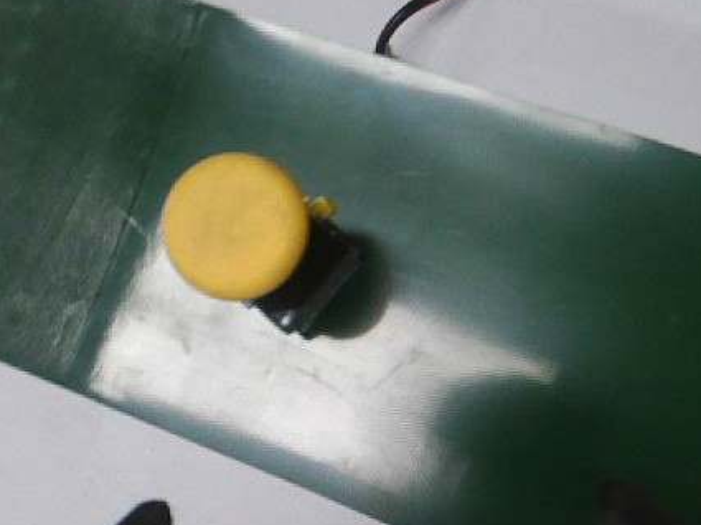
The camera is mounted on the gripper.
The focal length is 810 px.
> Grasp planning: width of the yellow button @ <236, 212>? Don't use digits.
thirty-four millimetres
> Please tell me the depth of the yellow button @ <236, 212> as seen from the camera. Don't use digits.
one hundred eighty-nine millimetres
